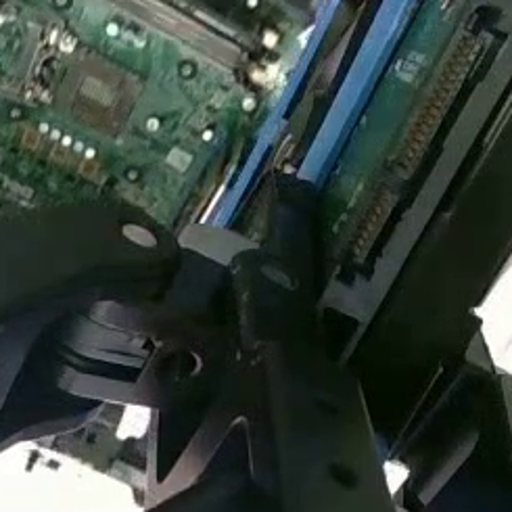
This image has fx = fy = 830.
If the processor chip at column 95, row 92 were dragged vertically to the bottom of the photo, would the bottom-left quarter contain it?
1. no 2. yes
2. yes
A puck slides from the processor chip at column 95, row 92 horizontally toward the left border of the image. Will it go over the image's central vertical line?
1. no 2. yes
1. no
